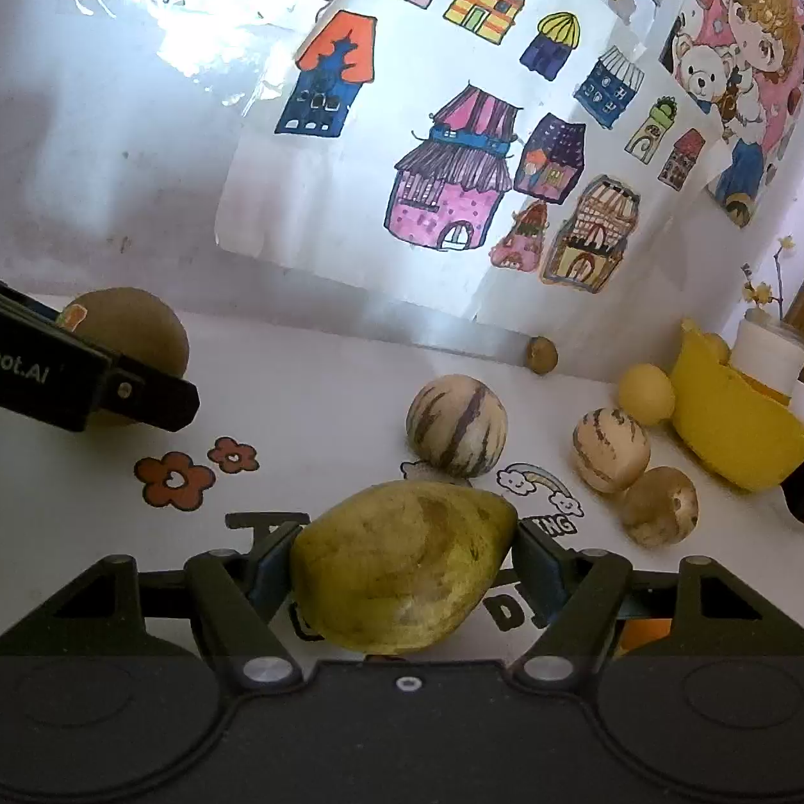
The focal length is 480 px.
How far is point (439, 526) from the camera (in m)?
0.112
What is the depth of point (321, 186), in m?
0.248
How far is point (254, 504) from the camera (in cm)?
17.7
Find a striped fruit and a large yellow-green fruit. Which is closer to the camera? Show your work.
Striped fruit: pixel (455, 418), depth ≈ 22.6 cm
Large yellow-green fruit: pixel (398, 562), depth ≈ 10.5 cm
Compare the depths: 10.5 < 22.6
Closer: large yellow-green fruit
